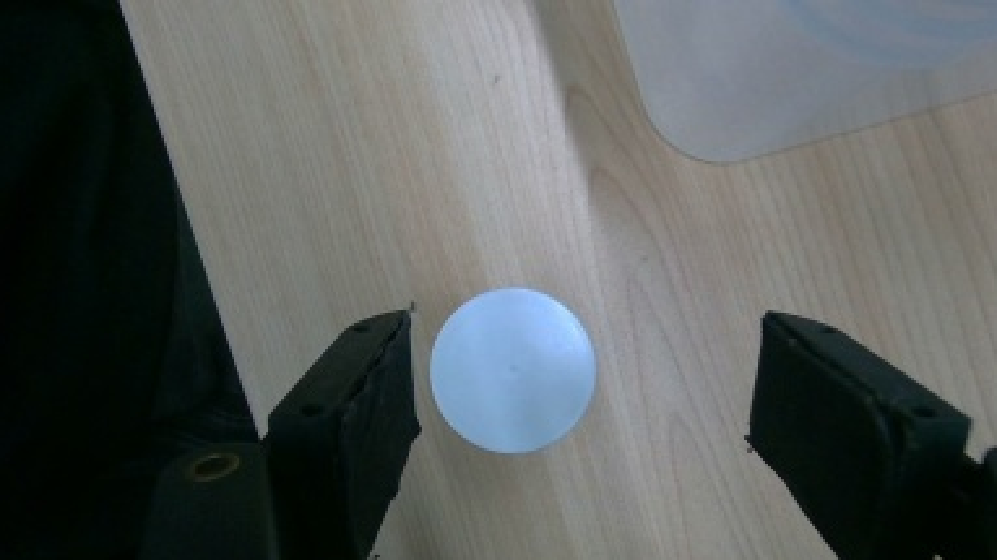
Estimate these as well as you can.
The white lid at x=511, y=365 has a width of 3.9 cm.
